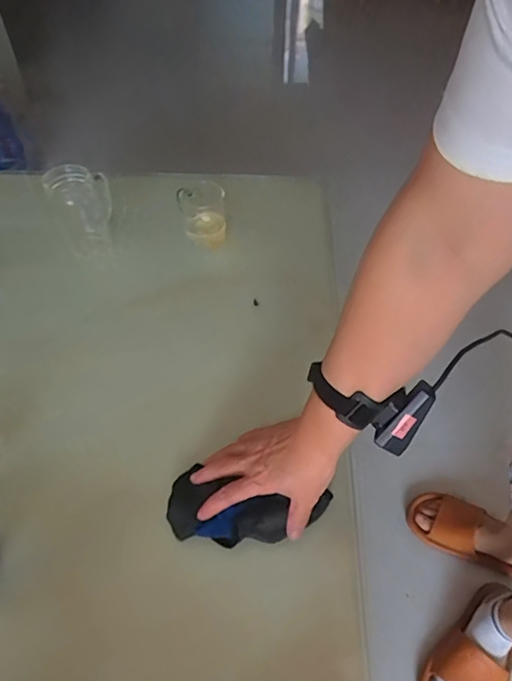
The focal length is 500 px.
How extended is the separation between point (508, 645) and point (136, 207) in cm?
99.0

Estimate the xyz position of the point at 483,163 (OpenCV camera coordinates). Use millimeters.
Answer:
(125, -97, 274)

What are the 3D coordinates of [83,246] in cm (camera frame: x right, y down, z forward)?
(-29.6, -16.0, 85.8)

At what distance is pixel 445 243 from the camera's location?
334 millimetres

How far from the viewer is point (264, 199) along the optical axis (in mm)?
839

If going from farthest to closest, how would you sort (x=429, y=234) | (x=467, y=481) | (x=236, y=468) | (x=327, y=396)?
(x=467, y=481), (x=236, y=468), (x=327, y=396), (x=429, y=234)

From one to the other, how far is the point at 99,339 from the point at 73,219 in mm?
219

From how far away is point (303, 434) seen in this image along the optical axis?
48.9 cm

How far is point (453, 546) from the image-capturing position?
98.9cm

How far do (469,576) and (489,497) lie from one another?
183 mm

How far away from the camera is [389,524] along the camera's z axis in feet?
3.413

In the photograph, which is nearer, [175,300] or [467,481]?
[175,300]

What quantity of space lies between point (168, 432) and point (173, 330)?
169 mm

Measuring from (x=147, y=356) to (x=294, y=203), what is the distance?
363mm

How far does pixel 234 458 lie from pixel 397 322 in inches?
9.97

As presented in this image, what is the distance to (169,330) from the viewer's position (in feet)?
2.596

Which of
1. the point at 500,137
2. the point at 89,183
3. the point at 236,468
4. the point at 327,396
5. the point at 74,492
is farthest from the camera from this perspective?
the point at 89,183

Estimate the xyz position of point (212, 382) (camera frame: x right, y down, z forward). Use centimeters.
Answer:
(-7.4, 7.1, 84.9)

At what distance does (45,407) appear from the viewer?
0.694 meters

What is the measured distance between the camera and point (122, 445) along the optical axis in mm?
779

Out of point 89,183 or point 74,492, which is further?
point 89,183

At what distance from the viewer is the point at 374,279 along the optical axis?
0.381 metres

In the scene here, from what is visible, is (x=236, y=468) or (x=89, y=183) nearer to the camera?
(x=236, y=468)
